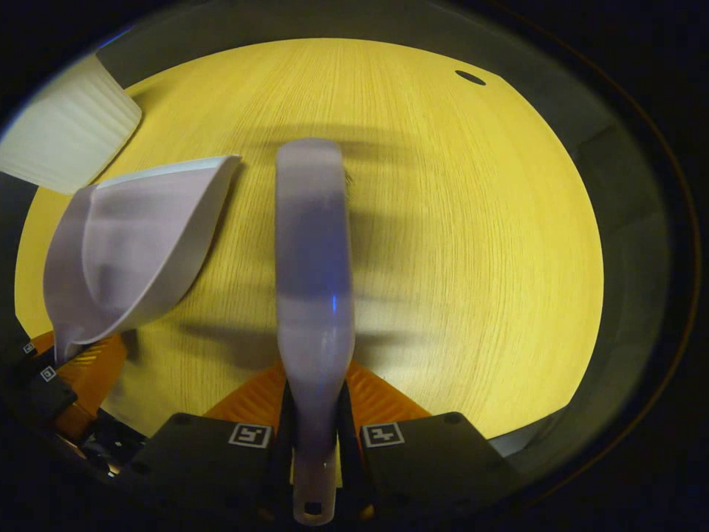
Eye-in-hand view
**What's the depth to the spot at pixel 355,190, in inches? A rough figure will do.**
7

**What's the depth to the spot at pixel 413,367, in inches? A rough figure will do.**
6

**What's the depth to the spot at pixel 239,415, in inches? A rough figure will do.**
3

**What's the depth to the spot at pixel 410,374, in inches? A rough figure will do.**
6

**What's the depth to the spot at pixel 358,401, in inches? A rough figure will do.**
4

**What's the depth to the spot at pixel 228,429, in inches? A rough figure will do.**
2

